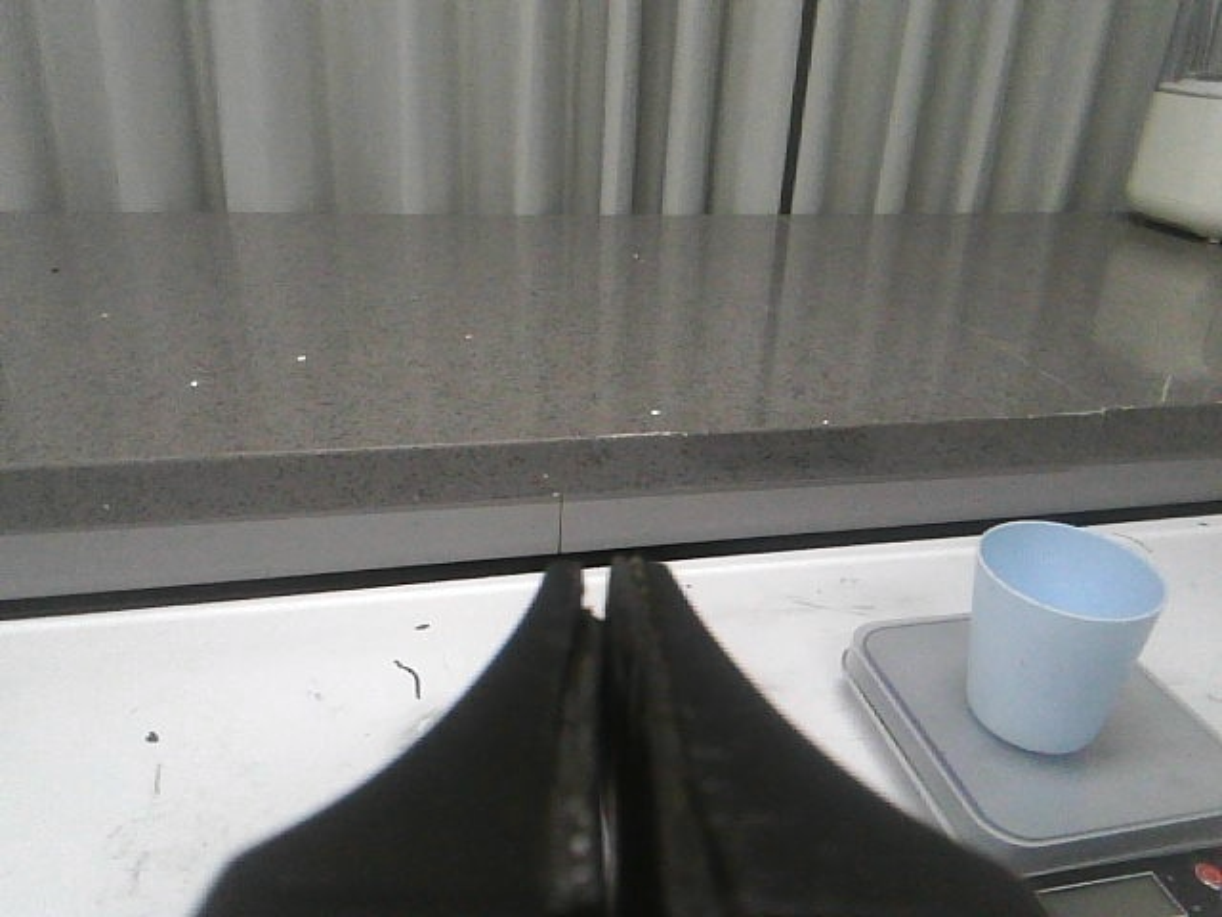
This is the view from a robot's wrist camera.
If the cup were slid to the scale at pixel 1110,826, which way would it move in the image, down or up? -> Down
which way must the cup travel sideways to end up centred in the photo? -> Left
